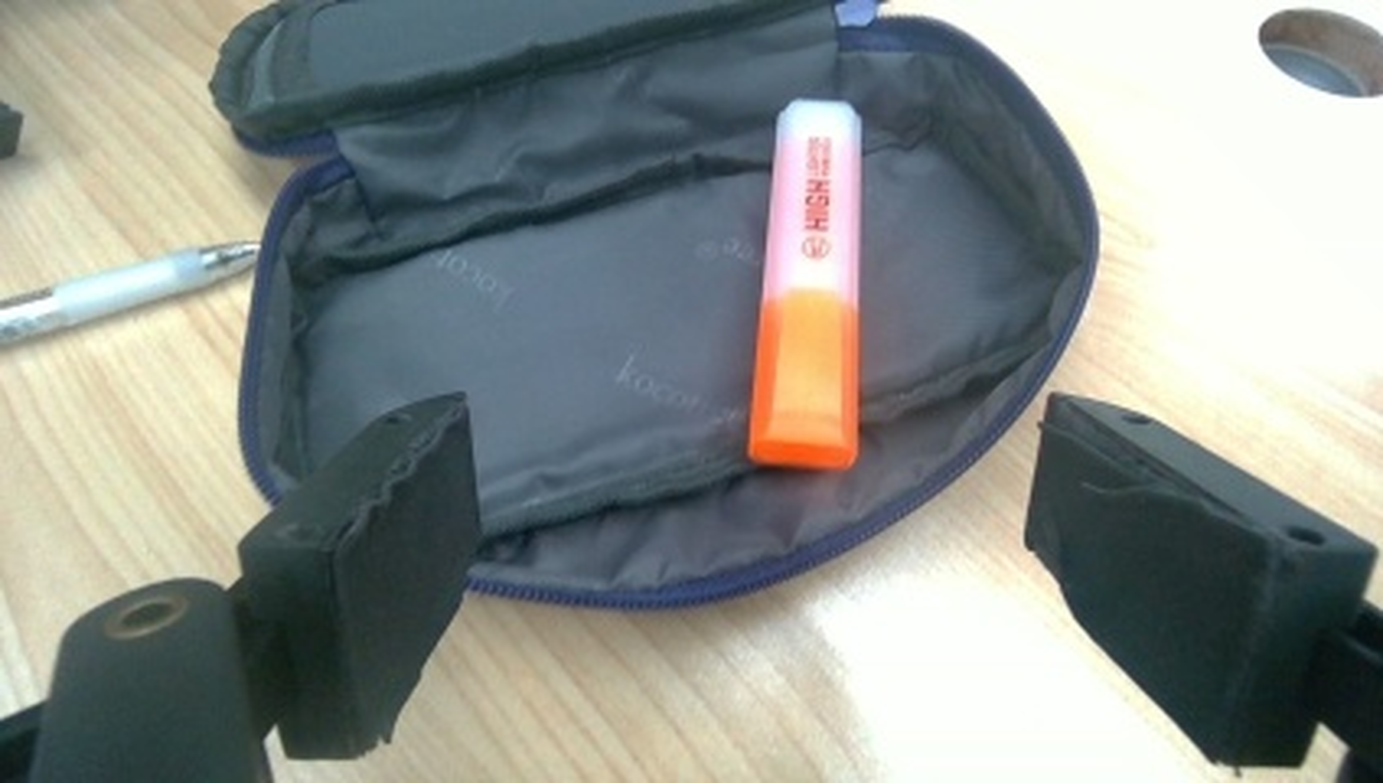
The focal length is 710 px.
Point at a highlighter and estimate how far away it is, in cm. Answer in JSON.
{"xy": [810, 285], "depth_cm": 17.6}
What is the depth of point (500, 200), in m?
0.214
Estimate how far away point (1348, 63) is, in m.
0.268
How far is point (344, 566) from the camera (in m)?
0.065
